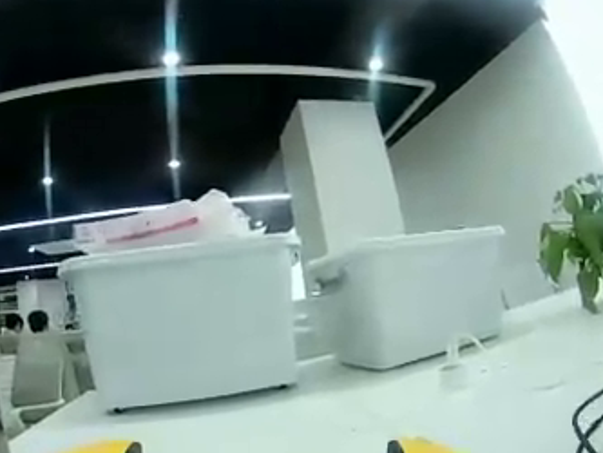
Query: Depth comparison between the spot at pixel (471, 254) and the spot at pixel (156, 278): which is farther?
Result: spot at pixel (471, 254)
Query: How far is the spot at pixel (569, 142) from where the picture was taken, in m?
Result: 2.24
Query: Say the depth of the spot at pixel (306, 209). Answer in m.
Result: 3.32
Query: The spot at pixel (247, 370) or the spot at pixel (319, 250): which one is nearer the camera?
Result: spot at pixel (247, 370)
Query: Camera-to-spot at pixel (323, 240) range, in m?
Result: 3.02
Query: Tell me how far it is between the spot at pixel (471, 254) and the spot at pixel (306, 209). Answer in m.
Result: 2.60
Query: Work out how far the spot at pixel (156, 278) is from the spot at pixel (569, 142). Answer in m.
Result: 2.84
